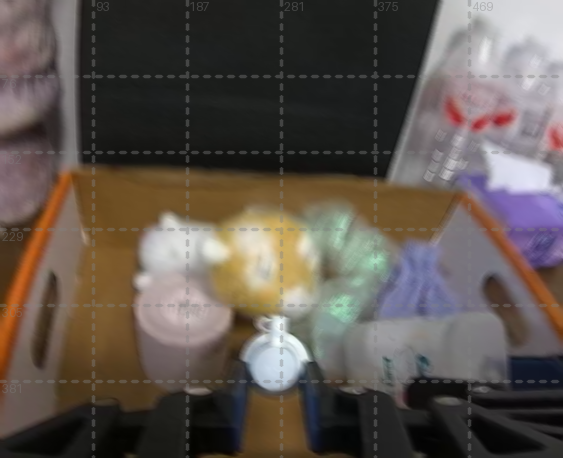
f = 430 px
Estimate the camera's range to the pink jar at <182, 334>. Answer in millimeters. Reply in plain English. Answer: The pink jar at <182, 334> is at a depth of 219 millimetres.
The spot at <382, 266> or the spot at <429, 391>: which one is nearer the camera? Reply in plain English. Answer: Between the spot at <382, 266> and the spot at <429, 391>, the lens is nearest to the spot at <429, 391>.
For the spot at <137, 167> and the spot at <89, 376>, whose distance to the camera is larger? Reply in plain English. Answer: Of the spot at <137, 167> and the spot at <89, 376>, the one sitting further away is the spot at <137, 167>.
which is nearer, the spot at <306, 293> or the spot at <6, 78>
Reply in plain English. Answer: Looking at the spot at <306, 293> and the spot at <6, 78>, the camera sits closer to the spot at <306, 293>.
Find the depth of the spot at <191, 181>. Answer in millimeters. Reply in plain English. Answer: The spot at <191, 181> appears at a camera distance of 315 millimetres.
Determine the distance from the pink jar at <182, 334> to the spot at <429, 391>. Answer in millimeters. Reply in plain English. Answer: The spot at <429, 391> lies at a distance from the pink jar at <182, 334> of about 127 millimetres.
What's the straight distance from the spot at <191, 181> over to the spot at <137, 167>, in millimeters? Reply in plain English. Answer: Going straight from the spot at <191, 181> to the spot at <137, 167> covers 47 millimetres.
